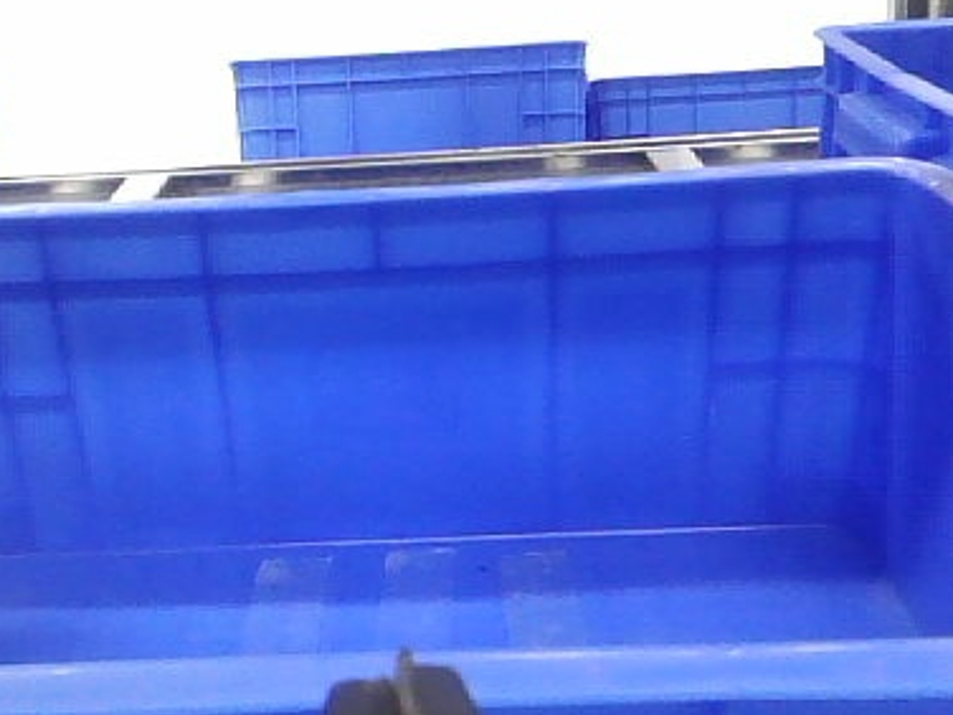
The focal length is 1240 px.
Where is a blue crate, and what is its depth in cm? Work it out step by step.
Pixel: (477, 95)
Opposite edges: (239, 112), (585, 91)
Apparent span = √((585 − 239)² + (112 − 91)²) = 347 px
Actual span ≈ 41.6 cm
Depth = focal length × actual span / apparent span = 1240 × 41.6 / 347 = 148.7 cm
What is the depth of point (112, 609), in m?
0.52
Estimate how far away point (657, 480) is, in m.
0.54
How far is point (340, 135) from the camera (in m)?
1.50
